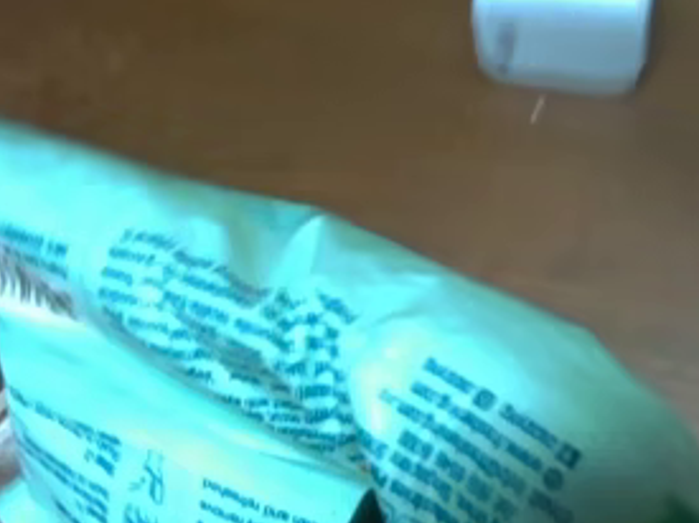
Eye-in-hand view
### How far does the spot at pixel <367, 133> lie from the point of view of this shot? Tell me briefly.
From the lens, the spot at pixel <367, 133> is about 46.5 centimetres away.

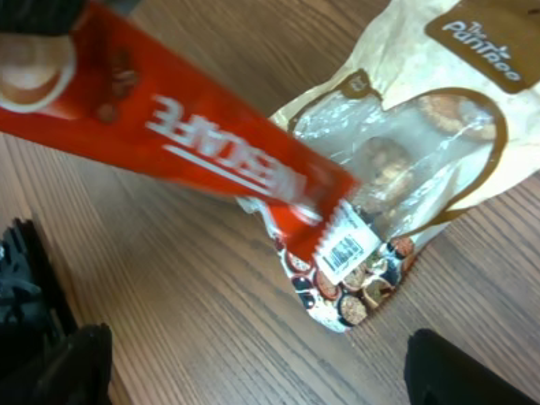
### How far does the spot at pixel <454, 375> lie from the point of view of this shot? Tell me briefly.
From the lens, the spot at pixel <454, 375> is about 7.4 centimetres away.

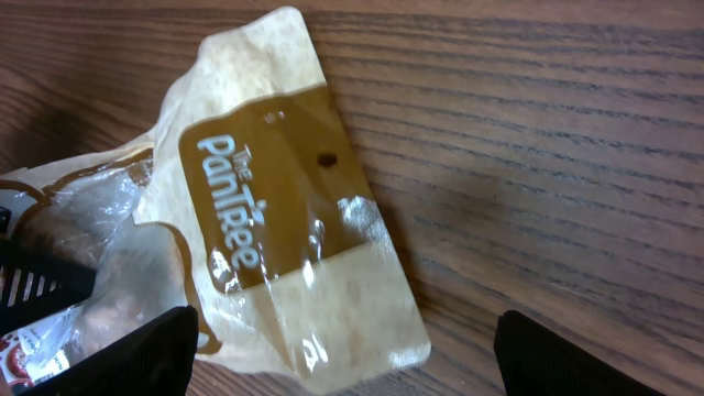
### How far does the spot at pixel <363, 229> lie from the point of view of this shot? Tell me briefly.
From the lens, the spot at pixel <363, 229> is about 13.3 centimetres away.

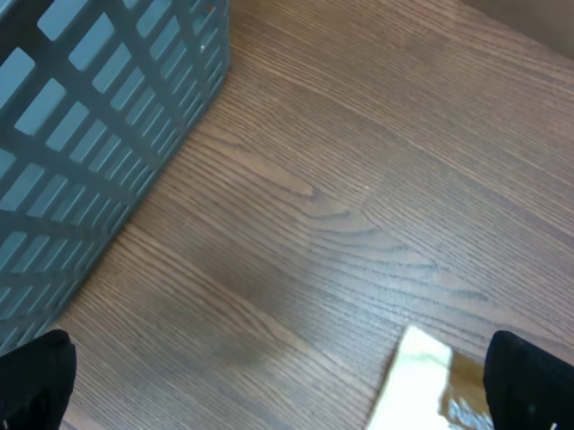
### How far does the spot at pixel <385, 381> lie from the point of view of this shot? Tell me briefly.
From the lens, the spot at pixel <385, 381> is about 34.2 centimetres away.

